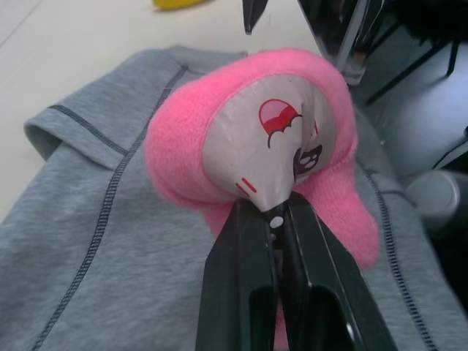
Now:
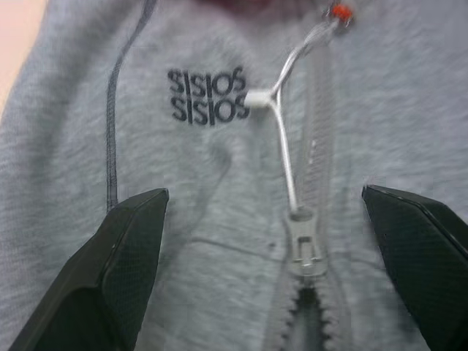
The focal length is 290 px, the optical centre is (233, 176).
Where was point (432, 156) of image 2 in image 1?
out of view
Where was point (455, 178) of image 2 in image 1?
out of view
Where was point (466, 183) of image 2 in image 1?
out of view
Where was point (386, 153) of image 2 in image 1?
out of view
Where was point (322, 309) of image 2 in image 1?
out of view
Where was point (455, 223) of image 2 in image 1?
on the gripper
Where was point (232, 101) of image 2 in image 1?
out of view
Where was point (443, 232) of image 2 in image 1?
on the gripper
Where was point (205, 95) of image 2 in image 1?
out of view
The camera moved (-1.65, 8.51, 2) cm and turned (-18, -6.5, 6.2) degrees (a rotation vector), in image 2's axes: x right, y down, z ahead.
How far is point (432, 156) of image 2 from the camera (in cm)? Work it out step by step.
Same point in image 1: out of view, so can't triangulate
Estimated depth ≈ 11.3 cm
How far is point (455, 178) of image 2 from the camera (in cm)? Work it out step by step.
Same point in image 1: out of view, so can't triangulate
Estimated depth ≈ 10.7 cm
